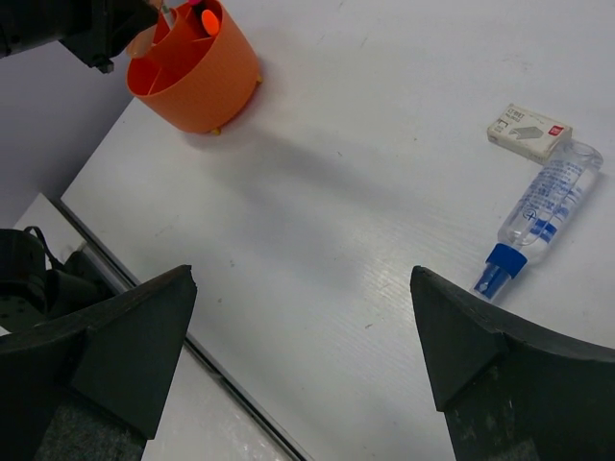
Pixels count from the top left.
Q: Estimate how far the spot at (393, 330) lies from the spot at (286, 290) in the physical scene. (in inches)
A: distance from the spot at (286, 290) to the spot at (393, 330) is roughly 4.3in
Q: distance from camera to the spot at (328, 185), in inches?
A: In this image, the depth of the spot at (328, 185) is roughly 15.0in.
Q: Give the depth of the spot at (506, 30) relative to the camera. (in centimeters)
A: The estimated depth of the spot at (506, 30) from the camera is 36.0cm.
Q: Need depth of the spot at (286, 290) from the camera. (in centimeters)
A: The range from the camera to the spot at (286, 290) is 35.5cm.
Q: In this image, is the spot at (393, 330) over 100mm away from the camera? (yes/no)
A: yes
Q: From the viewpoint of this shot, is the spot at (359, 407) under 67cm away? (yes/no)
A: yes
